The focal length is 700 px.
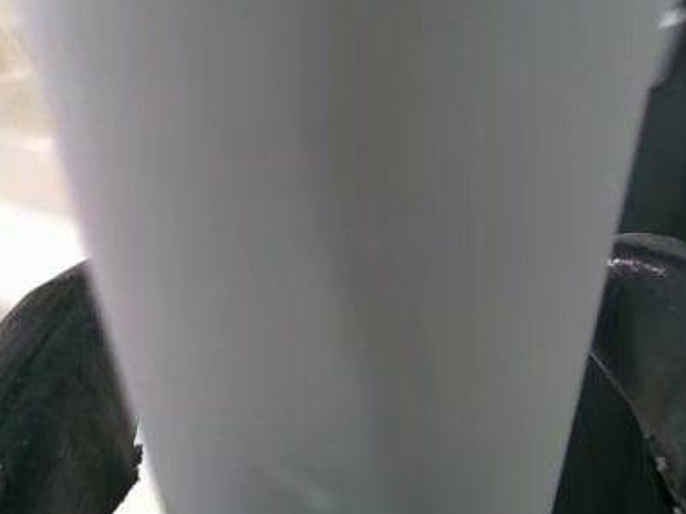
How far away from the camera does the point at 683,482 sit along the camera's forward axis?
7.3 cm

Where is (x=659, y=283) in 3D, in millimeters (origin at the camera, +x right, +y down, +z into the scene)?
(33, 3, 74)

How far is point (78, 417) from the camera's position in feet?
0.22

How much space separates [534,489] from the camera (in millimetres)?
73

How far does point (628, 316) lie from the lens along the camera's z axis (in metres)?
0.08

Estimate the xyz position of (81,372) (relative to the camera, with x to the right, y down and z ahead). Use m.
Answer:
(-0.025, 0.011, 0.067)

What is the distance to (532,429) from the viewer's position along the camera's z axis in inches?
2.66

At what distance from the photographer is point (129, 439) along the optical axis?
0.245ft

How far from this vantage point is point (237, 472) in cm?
6.2

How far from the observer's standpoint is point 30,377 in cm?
6.3

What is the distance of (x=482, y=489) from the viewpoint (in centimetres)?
6.5

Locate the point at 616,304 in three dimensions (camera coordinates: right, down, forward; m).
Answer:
(0.031, 0.005, 0.080)
